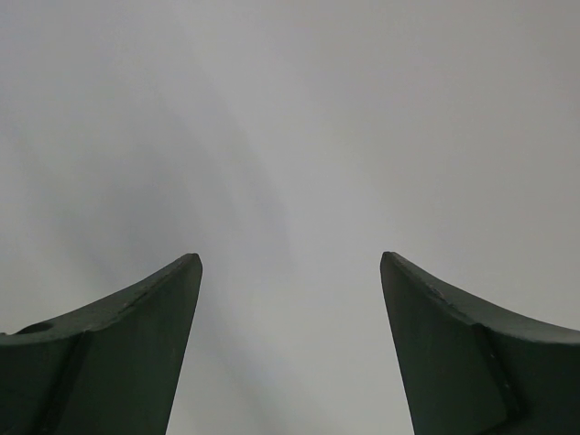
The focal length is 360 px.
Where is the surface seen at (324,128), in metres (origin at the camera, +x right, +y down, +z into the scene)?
(0.032, -0.081, 0.327)

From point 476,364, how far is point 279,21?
0.331 m

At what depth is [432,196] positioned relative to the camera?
33.6cm

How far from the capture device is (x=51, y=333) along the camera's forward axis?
7.1 centimetres

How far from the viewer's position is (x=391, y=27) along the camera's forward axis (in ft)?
1.097

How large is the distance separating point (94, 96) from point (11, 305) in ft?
0.638

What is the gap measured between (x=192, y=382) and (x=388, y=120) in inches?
11.74

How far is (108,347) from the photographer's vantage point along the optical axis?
0.253ft

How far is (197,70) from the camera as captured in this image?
319mm

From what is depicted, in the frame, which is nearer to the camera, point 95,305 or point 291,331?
point 95,305

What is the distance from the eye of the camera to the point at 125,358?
84mm

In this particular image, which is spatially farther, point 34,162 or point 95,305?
point 34,162

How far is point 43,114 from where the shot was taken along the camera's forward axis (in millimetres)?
310

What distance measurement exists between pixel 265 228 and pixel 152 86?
0.525ft

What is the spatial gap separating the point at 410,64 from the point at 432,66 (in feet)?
0.071

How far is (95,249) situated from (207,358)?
0.452 feet

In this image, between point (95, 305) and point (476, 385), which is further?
point (95, 305)

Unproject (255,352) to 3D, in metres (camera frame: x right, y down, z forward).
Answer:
(-0.032, 0.122, 0.323)

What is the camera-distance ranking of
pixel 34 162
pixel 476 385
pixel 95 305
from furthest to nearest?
pixel 34 162 > pixel 95 305 > pixel 476 385

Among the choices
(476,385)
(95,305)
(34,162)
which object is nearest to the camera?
(476,385)

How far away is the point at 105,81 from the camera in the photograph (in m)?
0.314

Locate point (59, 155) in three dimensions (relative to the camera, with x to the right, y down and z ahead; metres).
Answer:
(-0.200, -0.054, 0.310)

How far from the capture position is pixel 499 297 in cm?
34.2
